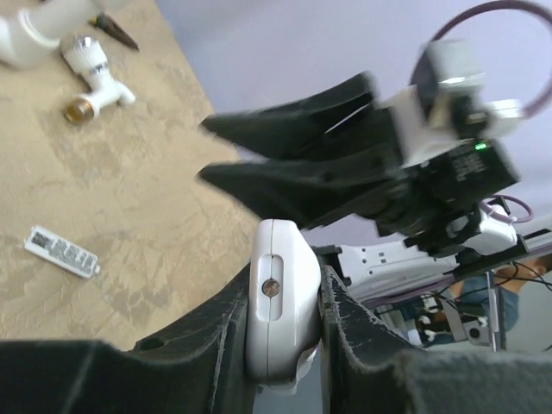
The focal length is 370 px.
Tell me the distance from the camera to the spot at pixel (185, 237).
492 mm

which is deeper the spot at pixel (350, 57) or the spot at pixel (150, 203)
The spot at pixel (350, 57)

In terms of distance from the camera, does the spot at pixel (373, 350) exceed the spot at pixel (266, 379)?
No

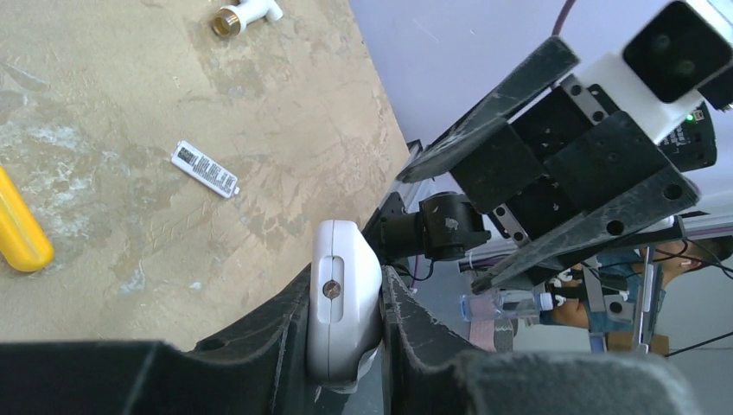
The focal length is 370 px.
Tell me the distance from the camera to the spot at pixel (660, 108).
208 mm

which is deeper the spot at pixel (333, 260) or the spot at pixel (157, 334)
The spot at pixel (157, 334)

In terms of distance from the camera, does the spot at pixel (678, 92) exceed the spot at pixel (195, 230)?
No

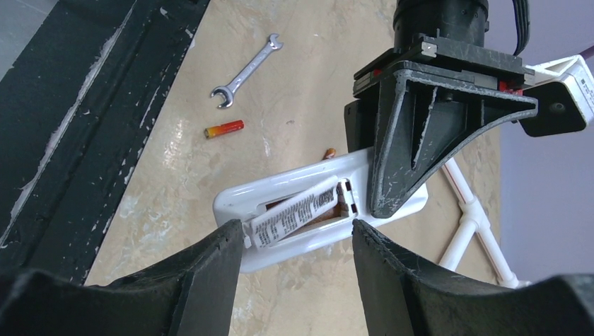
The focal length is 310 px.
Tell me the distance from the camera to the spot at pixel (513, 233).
662 mm

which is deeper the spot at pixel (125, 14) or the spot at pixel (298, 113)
The spot at pixel (298, 113)

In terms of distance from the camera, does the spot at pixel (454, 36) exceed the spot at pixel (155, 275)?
Yes

